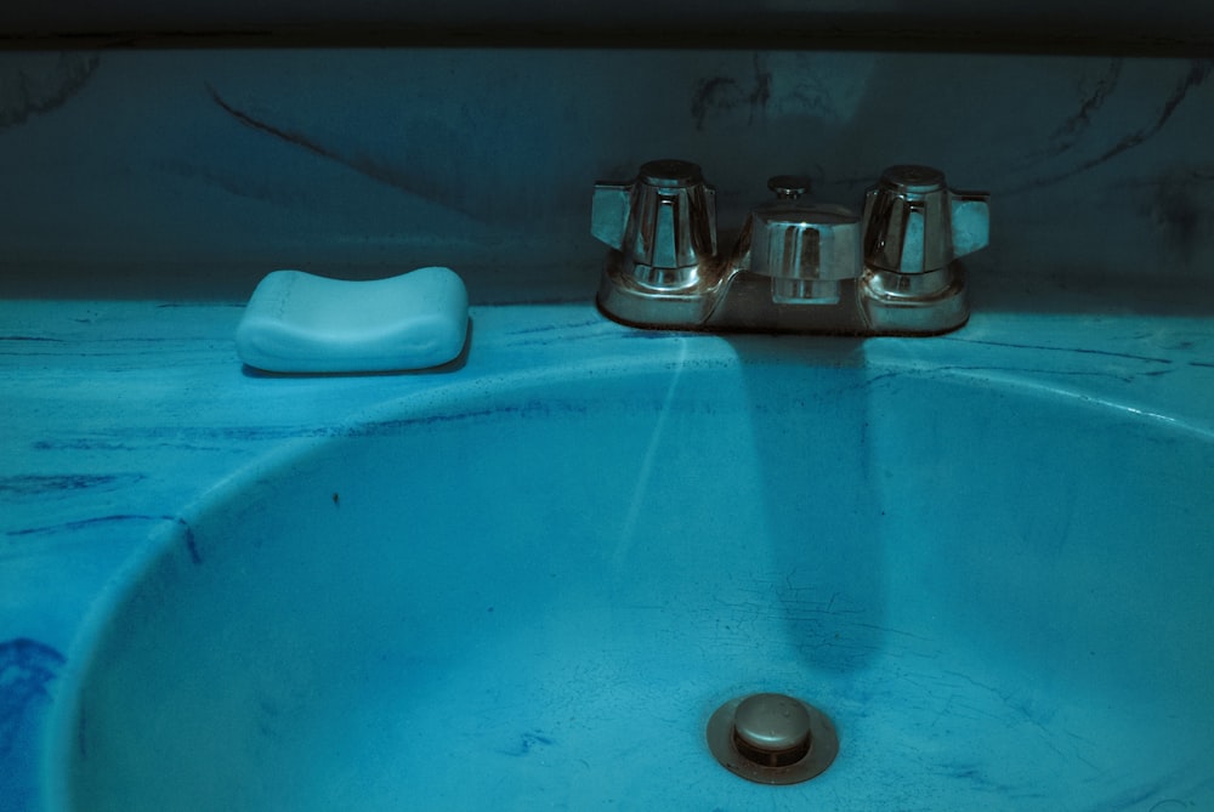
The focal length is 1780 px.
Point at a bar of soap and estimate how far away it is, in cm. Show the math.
Location: (355, 323)
Opposite edges: (236, 333), (466, 316)
Size in the image = sqrt((466 - 236)^2 + (333 - 316)^2) = 231 px
Physical size ≈ 9.5 cm
Depth = focal length * physical size / size in the image = 1780 * 9.5 / 231 = 73.2 cm
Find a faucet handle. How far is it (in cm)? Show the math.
Location: (659, 221)
Opposite edges: (600, 181), (703, 263)
Size in the image = sqrt((703 - 600)^2 + (263 - 181)^2) = 132 px
Physical size ≈ 5.5 cm
Depth = focal length * physical size / size in the image = 1780 * 5.5 / 132 = 74.2 cm
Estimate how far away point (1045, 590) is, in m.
0.736
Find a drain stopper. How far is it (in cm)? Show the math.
Location: (772, 738)
Opposite edges: (708, 730), (838, 748)
Size in the image = sqrt((838 - 708)^2 + (748 - 730)^2) = 131 px
Physical size ≈ 5.4 cm
Depth = focal length * physical size / size in the image = 1780 * 5.4 / 131 = 73.4 cm
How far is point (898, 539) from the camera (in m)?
0.750
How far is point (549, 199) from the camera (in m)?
0.792
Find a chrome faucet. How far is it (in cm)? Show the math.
Location: (787, 255)
Opposite edges: (608, 251), (980, 248)
Size in the image = sqrt((980 - 608)^2 + (251 - 248)^2) = 372 px
Physical size ≈ 15.4 cm
Depth = focal length * physical size / size in the image = 1780 * 15.4 / 372 = 73.7 cm
